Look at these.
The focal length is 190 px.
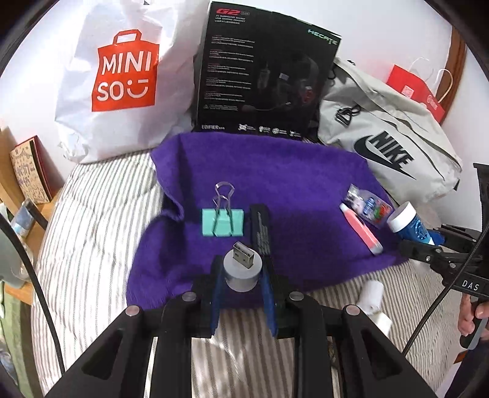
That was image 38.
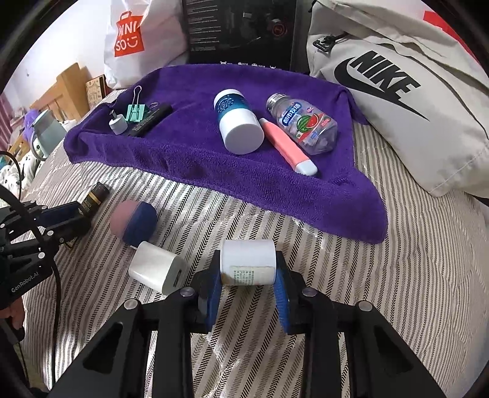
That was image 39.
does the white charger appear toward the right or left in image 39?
left
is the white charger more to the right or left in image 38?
right
